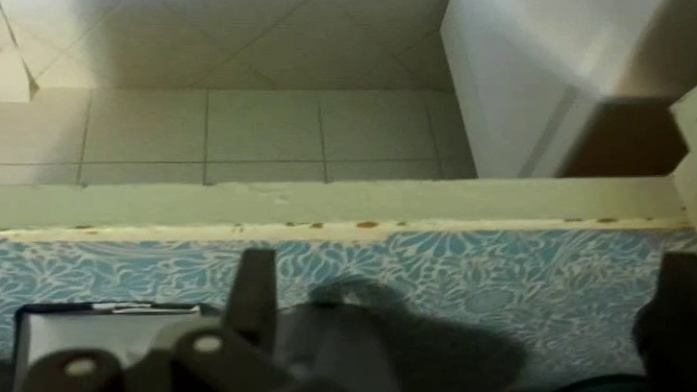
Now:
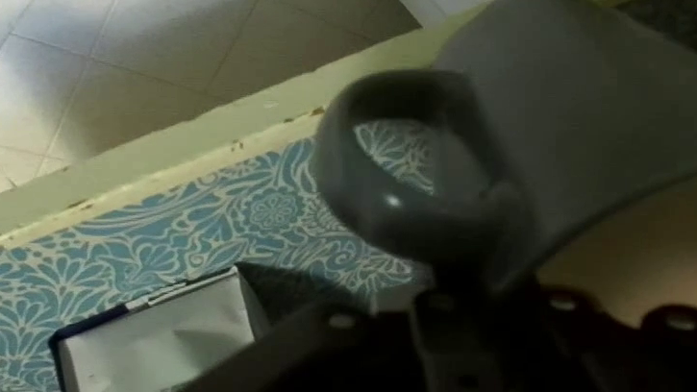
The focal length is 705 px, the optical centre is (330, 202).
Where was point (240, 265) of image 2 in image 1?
[203, 306]
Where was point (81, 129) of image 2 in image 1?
[107, 44]
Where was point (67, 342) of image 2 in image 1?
[31, 316]
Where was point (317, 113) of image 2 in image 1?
[316, 227]
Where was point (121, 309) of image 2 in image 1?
[87, 306]
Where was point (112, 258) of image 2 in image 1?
[95, 271]
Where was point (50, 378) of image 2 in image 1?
[5, 332]
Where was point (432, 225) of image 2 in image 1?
moved
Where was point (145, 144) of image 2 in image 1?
[161, 192]
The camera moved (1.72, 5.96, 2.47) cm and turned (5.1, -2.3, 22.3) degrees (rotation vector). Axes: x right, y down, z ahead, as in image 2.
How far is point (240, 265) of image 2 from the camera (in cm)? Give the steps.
Match in image 1: (203, 306)
Lens distortion: small
With the camera's turn undone = (203, 306) rotated by (-5.1, 2.3, -22.3) degrees = (291, 405)
Disparity in y = 405 - 265 = 140 px
Pixels from centre = 405 - 202 = 203 px
Depth = (focal length * move down - pixels from centre * move ahead) / disparity = (705 * 5.96 - 203 * 2.47) / 140 = (4201.8 - 501.41) / 140 = 3700.39 / 140 = 26.4 cm
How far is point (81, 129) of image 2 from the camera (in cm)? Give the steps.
Match in image 1: (107, 44)
Lens distortion: small
With the camera's turn undone = (107, 44) rotated by (-5.1, 2.3, -22.3) degrees = (109, 197)
Disparity in y = 197 - 129 = 68 px
Pixels from centre = 197 - 202 = -5 px
Depth = (focal length * move down - pixels from centre * move ahead) / disparity = (705 * 5.96 - (-5) * 2.47) / 68 = (4201.8 - (-12.35)) / 68 = 4214.15 / 68 = 62.0 cm
